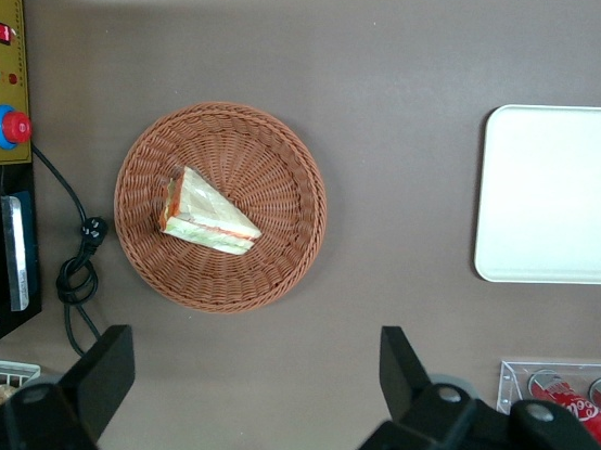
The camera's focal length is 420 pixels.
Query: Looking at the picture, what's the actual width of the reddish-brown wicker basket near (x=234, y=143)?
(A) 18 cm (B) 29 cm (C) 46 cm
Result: B
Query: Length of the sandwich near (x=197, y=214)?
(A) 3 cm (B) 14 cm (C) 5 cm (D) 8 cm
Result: B
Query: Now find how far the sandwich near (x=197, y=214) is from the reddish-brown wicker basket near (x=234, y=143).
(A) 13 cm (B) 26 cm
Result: A
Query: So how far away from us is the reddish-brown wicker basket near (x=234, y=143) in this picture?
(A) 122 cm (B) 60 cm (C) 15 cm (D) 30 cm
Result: B
